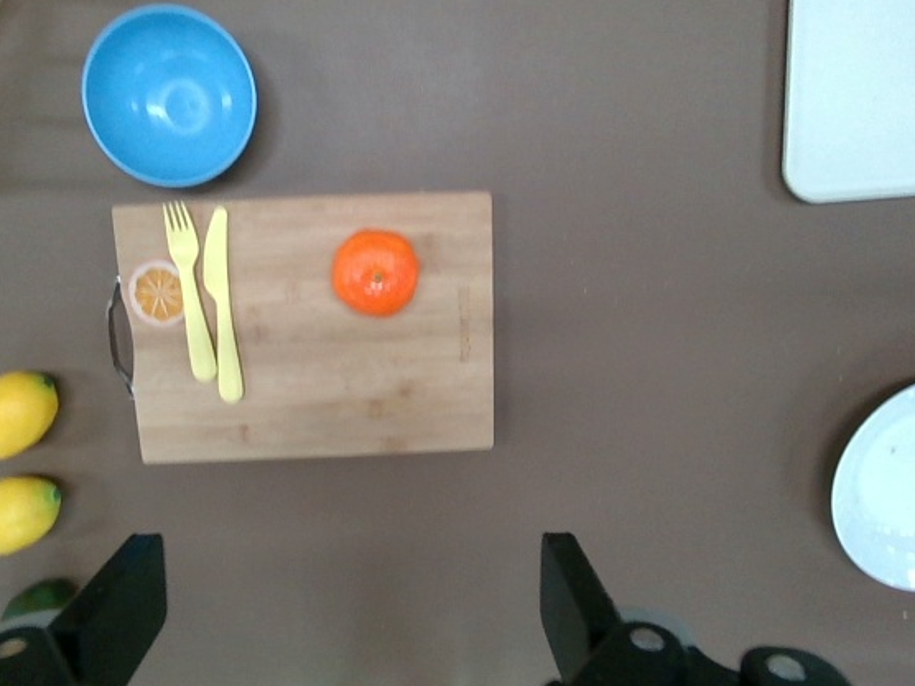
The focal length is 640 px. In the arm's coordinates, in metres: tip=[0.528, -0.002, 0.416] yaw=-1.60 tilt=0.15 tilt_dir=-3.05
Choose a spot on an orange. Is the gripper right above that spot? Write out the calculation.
Orange: pixel (376, 270)
Spot straight below the gripper: (373, 279)
Error right in the image ≈ 0.002 m
Error up in the image ≈ 0.007 m
Image right, in the arm's axes = (cos(yaw), sin(yaw)) = (cos(-1.60), sin(-1.60)) = (-0.029, -1.000)
Image up, in the arm's axes = (-sin(yaw), cos(yaw)) = (1.000, -0.029)
Move = error right * image right + error up * image up = 0.002 * (-0.029, -1.000) + 0.007 * (1.000, -0.029) = (0.007, -0.002) m
New position = tip + move = (0.528, -0.002) + (0.007, -0.002) = (0.535, -0.004) m
Length of the move = sqrt(0.007^2 + (-0.002)^2) = 0.007 m
Lined up (within 0.02 m)? 0.007 < 0.02, so yes
